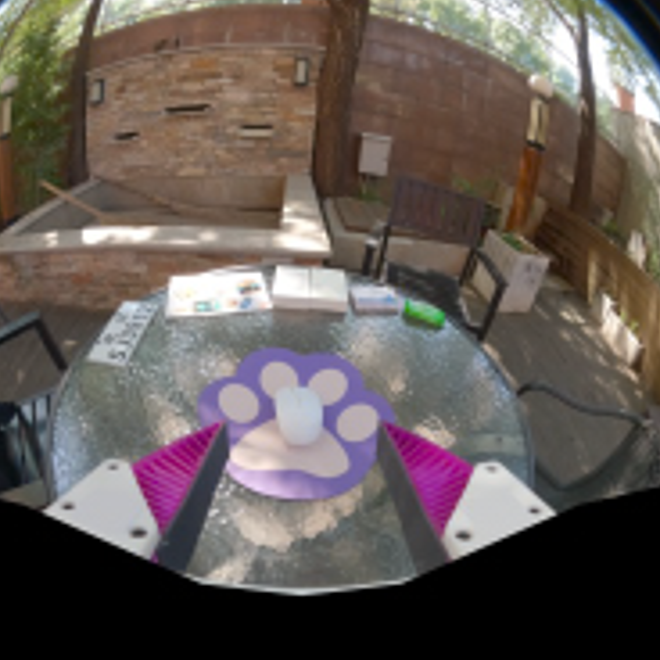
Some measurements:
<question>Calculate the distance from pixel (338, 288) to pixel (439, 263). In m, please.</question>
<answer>Approx. 2.18m.</answer>
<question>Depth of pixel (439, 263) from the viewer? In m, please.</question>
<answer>Approx. 2.56m.</answer>
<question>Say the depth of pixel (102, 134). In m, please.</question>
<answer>Approx. 2.22m.</answer>
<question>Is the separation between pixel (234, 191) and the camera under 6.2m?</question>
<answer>Yes.</answer>
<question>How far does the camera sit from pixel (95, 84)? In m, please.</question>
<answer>Approx. 1.74m.</answer>
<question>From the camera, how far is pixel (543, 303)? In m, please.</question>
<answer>Approx. 2.53m.</answer>
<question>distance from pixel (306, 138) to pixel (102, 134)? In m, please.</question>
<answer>Approx. 2.32m.</answer>
